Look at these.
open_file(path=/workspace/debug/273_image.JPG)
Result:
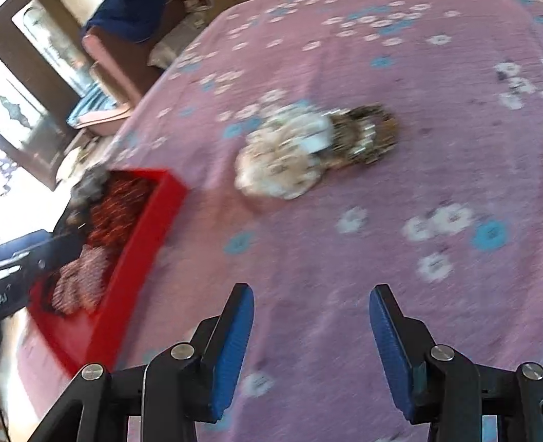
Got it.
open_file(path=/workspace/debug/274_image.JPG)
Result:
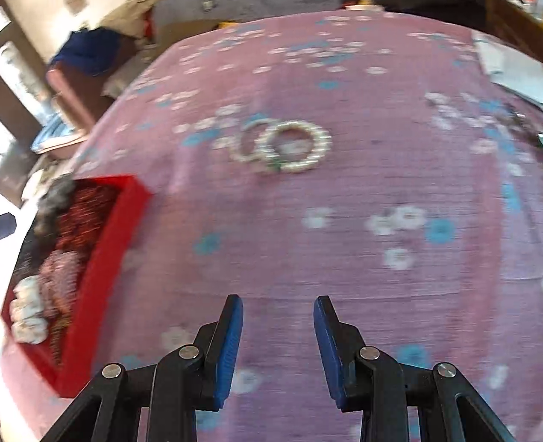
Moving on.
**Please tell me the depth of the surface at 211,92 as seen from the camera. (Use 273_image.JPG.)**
42.5 cm.

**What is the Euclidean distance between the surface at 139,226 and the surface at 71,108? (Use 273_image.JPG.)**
Roughly 370.6 cm.

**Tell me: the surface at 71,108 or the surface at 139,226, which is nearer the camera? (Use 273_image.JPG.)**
Should be the surface at 139,226.

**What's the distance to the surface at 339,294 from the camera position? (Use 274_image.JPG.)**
Around 16.9 cm.

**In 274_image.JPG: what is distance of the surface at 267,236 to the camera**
Approximately 20.6 cm.

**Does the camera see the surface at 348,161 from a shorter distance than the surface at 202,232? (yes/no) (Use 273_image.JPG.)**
Yes

